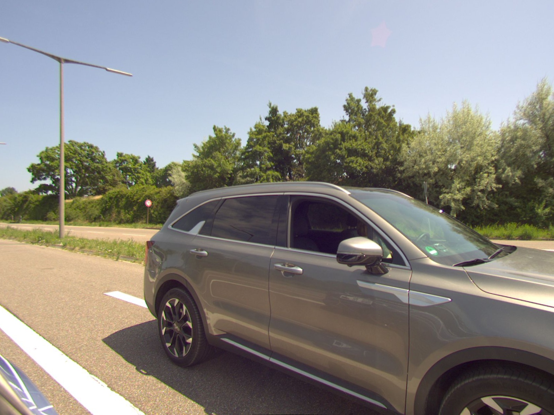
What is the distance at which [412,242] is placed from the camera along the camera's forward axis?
346 cm

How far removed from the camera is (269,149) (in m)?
31.2

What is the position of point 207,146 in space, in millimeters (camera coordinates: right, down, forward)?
(-5926, -5090, 30087)

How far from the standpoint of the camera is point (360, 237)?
340 centimetres

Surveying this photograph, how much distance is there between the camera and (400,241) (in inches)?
134

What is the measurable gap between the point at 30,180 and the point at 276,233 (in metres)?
67.9

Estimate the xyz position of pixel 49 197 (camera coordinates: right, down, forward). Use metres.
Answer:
(-39.71, -1.63, 62.34)

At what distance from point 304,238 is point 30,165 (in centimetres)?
6746

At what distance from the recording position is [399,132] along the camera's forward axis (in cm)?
2304

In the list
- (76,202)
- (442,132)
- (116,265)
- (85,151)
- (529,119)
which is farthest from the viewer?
(85,151)

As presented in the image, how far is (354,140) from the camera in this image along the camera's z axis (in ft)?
74.6

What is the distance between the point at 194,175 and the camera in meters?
29.9

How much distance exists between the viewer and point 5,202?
81.1 m

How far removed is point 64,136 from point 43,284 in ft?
40.5

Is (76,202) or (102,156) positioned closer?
(76,202)

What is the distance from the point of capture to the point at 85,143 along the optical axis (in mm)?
62037

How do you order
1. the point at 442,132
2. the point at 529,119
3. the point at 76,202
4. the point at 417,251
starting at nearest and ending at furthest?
the point at 417,251
the point at 529,119
the point at 442,132
the point at 76,202

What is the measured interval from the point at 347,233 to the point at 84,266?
9022 mm

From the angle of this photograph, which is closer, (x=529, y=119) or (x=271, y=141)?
(x=529, y=119)

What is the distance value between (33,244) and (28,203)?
202 ft

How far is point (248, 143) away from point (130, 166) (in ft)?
198

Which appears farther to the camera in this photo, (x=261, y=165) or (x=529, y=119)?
(x=261, y=165)

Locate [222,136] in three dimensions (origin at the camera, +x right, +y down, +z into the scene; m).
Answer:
(-4.56, -5.84, 29.37)
